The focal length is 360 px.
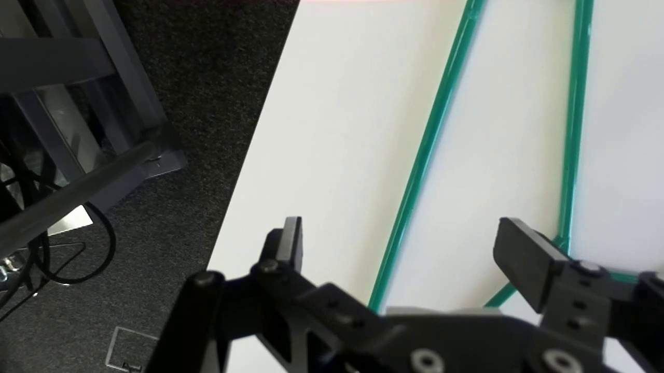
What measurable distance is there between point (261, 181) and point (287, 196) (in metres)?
0.020

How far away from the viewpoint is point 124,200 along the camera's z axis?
1053mm

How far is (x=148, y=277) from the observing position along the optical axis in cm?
116.7

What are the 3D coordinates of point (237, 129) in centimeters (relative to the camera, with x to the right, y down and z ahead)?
(-24.6, -15.7, 97.7)

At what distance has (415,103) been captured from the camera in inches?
8.46

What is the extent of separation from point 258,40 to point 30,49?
0.456 m

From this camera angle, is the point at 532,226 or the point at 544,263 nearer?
the point at 544,263

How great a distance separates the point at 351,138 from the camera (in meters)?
0.223

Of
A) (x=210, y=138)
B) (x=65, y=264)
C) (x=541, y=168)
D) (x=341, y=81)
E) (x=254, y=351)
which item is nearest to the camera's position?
(x=341, y=81)

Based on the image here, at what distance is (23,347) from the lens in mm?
1284

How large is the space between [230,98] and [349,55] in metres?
0.803

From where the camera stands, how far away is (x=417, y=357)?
7.0 centimetres

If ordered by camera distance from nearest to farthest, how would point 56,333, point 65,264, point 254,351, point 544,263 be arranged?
point 544,263 < point 254,351 < point 65,264 < point 56,333

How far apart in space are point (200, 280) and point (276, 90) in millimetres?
134

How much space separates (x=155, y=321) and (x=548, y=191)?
133.8 centimetres

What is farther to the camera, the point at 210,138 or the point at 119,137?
the point at 210,138

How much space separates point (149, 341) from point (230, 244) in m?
1.283

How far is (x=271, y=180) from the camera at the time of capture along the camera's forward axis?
0.233 meters

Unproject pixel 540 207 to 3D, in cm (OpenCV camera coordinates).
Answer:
(14.7, 1.5, 24.4)

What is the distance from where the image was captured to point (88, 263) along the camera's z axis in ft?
3.716

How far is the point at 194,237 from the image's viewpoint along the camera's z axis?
110.9 cm

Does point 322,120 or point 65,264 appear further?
point 65,264

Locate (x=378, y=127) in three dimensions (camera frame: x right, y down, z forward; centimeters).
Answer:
(3.2, -3.7, 22.0)
